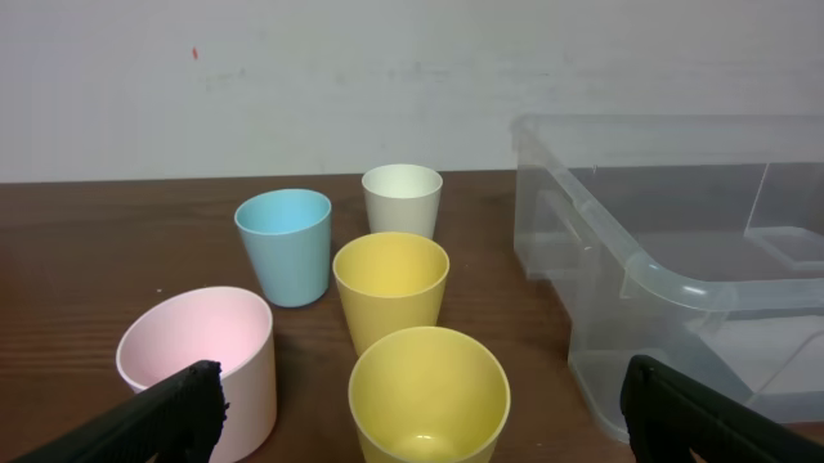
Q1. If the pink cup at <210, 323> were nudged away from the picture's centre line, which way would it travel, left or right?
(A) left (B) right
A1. A

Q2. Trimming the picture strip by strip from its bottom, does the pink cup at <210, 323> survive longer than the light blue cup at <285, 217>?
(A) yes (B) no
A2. B

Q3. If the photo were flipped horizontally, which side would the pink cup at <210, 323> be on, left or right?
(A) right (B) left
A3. A

